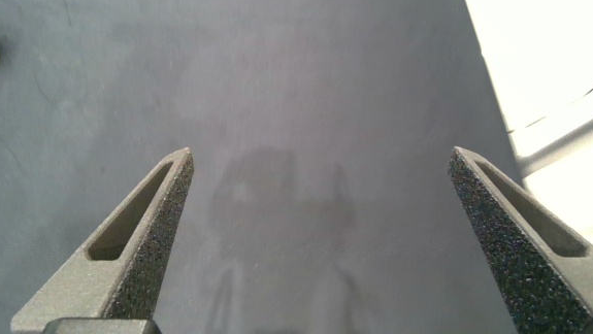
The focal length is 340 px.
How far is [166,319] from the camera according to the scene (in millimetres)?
256

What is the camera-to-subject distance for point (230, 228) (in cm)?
29.1

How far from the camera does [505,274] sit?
9.1cm

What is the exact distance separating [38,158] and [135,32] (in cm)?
16.8

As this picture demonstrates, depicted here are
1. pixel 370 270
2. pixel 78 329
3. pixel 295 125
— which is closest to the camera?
pixel 78 329

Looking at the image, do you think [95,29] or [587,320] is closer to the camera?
[587,320]

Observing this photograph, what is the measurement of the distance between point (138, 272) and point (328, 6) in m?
0.414

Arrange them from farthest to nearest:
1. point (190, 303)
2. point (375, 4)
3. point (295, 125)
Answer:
point (375, 4) > point (295, 125) > point (190, 303)

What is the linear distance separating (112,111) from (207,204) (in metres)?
0.136

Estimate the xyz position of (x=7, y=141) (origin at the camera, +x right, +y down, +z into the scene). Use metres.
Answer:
(-0.265, -0.023, 0.300)

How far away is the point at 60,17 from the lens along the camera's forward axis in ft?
1.203

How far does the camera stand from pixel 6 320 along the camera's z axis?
0.244 metres

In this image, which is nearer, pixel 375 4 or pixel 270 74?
pixel 270 74

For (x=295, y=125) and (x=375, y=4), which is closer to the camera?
(x=295, y=125)

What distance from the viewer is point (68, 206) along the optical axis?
0.283 meters

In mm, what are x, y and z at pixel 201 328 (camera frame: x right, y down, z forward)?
(-74, 126, 257)

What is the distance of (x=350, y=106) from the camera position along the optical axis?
357 mm

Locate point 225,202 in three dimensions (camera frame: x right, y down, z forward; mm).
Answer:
(-64, 32, 300)

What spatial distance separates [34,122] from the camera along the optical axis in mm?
311

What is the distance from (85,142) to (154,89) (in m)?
0.084

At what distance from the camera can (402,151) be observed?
34.1cm

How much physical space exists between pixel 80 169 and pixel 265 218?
0.173m

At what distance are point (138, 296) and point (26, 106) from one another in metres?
0.339
